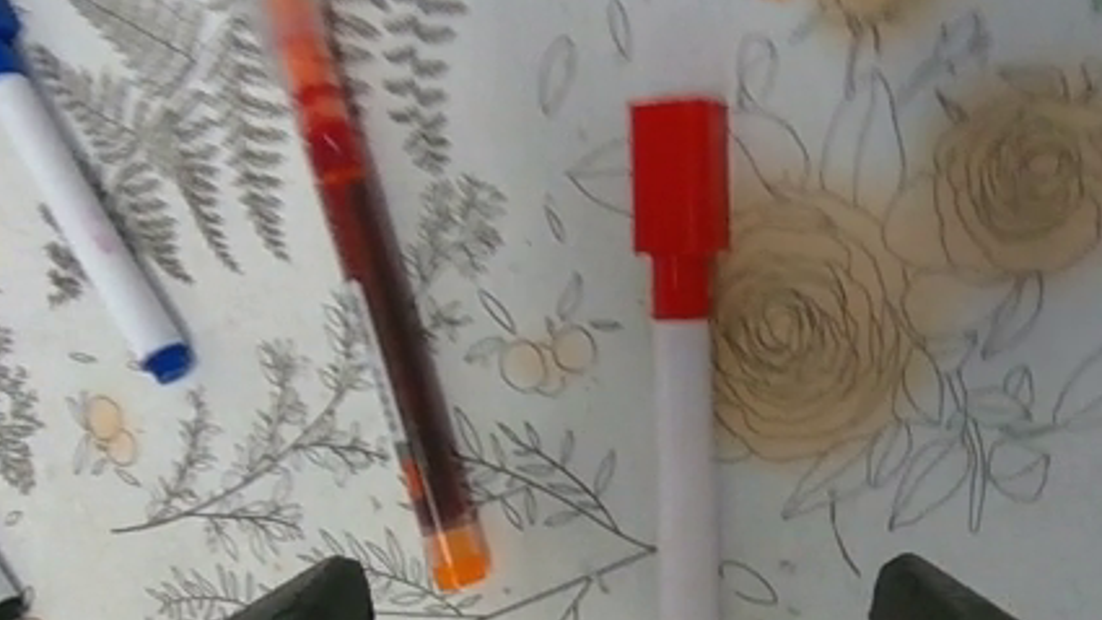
If one sentence says the red-barrelled pen located at (366, 239) is not left of centre and another says the red-barrelled pen located at (366, 239) is not right of centre, which sentence is wrong, the first or the second? Answer: The first
Spin the picture half a turn in its own plane. Which side of the red-barrelled pen located at (366, 239) is the white pen located at (685, 421) on then, left or right? Answer: Left
